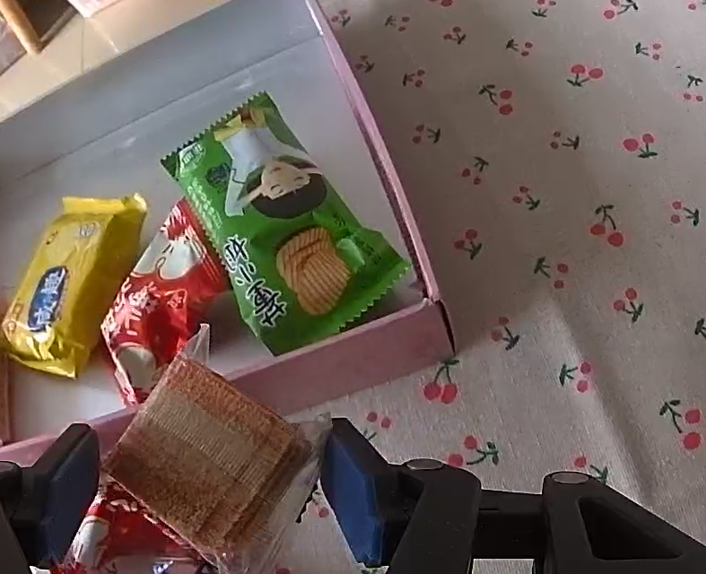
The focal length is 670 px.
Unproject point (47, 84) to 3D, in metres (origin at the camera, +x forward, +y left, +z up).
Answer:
(0.992, 0.495, 0.340)

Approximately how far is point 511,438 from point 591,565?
0.503ft

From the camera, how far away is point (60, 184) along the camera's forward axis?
13.50 inches

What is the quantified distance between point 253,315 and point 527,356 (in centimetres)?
9.7

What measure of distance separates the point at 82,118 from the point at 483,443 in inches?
10.45

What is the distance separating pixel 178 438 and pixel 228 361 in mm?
130

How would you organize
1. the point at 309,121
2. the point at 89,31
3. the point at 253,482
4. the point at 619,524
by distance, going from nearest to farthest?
the point at 619,524 → the point at 253,482 → the point at 309,121 → the point at 89,31

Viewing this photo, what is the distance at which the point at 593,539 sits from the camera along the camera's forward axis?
0.083 metres

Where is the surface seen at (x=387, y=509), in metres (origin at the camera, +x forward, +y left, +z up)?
(0.095, -0.006, -0.032)

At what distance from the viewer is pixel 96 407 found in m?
0.268

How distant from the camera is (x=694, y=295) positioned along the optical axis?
8.62 inches

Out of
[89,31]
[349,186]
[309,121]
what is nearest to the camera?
[349,186]

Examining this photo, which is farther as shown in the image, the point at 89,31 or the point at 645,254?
the point at 89,31

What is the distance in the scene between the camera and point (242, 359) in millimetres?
257

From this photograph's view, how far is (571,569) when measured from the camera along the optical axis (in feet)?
0.228

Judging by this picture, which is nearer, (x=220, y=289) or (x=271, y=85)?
(x=220, y=289)

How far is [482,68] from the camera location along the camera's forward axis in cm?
29.3

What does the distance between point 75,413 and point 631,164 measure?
25.4cm

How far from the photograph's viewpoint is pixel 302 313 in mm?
228

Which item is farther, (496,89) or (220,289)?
(496,89)

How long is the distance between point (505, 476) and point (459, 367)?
43mm

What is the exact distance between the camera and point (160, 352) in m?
0.258

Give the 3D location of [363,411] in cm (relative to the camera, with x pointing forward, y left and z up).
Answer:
(23.9, -0.5, -4.4)
